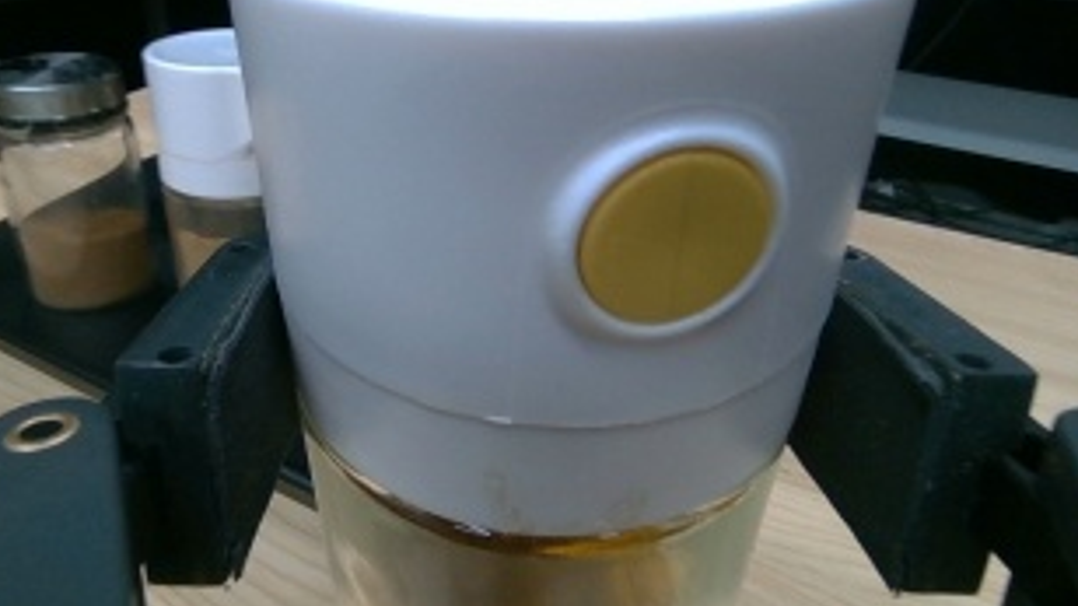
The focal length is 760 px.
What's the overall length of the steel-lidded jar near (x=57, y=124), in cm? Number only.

10.5

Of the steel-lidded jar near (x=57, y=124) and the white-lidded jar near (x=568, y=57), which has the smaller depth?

white-lidded jar

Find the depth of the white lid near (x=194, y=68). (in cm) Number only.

23.4

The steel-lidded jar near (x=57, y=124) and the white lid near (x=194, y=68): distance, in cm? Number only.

9.5

